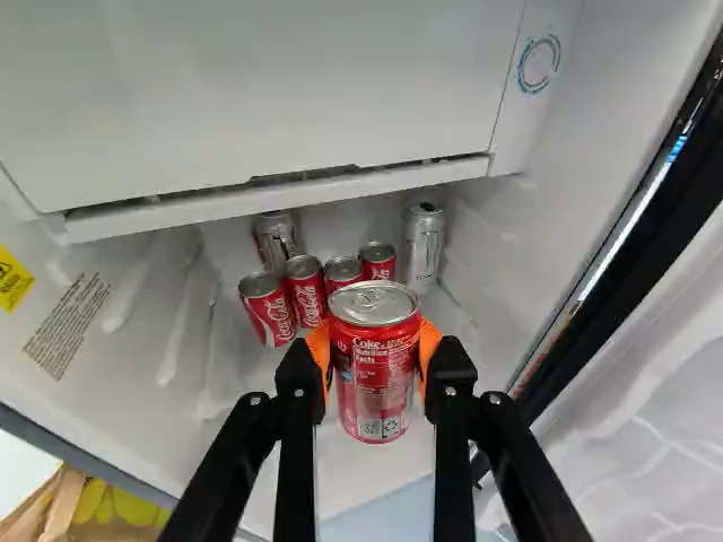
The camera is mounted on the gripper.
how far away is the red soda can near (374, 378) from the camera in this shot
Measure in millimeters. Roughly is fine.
around 162 mm

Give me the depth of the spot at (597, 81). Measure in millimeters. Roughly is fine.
around 189 mm

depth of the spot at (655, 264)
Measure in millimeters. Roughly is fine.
around 197 mm

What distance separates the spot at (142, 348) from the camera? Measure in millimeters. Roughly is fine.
around 245 mm

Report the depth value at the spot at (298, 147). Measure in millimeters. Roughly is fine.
around 181 mm

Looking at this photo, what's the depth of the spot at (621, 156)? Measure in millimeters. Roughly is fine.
around 192 mm

